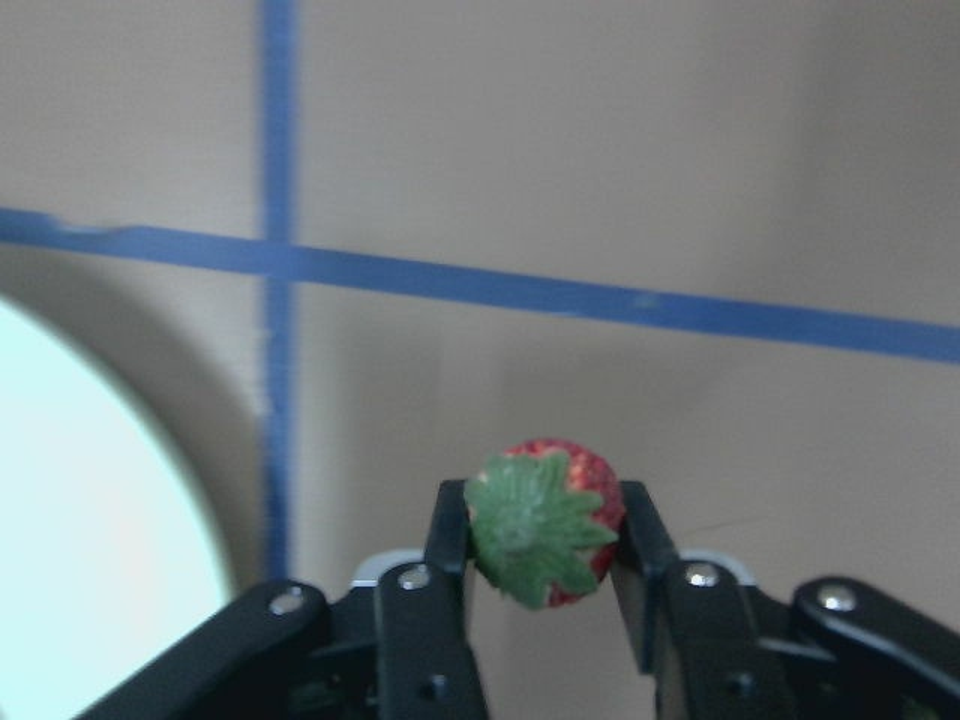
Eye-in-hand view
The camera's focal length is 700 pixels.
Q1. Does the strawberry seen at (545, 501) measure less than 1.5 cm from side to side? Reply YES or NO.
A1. NO

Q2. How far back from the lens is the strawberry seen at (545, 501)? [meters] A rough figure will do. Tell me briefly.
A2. Looking through the camera, the strawberry seen at (545, 501) is about 0.13 m away.

